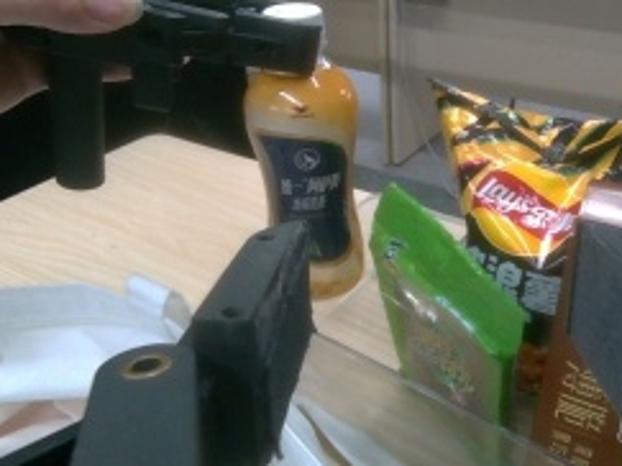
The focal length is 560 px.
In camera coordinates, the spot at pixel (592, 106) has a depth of 56 inches.
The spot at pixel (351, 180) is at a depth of 12 inches.
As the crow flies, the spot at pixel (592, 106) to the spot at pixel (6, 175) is 57 inches.
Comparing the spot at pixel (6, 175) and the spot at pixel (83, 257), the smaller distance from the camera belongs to the spot at pixel (83, 257).
